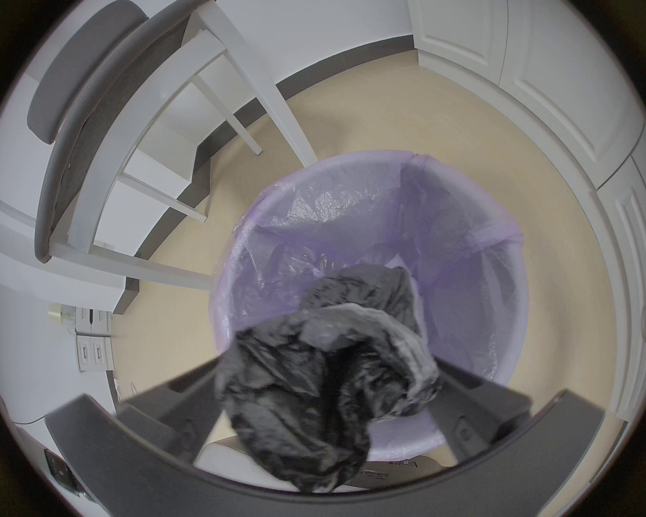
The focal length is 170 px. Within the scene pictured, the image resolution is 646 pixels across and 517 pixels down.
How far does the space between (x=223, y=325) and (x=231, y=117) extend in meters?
0.602

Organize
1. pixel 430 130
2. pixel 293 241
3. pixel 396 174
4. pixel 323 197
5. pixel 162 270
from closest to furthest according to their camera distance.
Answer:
pixel 396 174, pixel 323 197, pixel 293 241, pixel 162 270, pixel 430 130

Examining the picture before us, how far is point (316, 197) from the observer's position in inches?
5.46

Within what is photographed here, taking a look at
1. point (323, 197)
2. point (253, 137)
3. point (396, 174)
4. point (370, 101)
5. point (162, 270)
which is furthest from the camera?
point (253, 137)

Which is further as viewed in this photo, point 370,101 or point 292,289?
point 370,101

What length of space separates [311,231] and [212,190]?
0.687 m

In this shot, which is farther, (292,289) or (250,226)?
(292,289)

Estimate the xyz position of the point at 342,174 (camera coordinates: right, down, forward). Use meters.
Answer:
(0.016, -0.065, 0.127)

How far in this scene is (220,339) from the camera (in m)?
0.121

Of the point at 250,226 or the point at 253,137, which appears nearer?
the point at 250,226

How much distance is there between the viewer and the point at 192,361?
17.90 inches

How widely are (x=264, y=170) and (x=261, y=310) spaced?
1.712 feet

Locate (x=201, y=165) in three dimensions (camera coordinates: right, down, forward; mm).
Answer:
(-545, -420, 630)

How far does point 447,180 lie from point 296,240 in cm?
13.7

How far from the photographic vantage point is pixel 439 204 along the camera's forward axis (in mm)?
110

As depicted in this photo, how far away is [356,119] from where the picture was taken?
1.472ft

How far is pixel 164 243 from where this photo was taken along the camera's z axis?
0.696 m

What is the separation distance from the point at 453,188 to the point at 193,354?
2.423 feet

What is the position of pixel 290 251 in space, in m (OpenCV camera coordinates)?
(-0.032, -0.008, 0.174)

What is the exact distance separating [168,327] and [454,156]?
110.9 centimetres

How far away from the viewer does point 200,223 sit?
1.953ft

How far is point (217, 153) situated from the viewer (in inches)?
27.67

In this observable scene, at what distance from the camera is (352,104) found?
47.3 cm
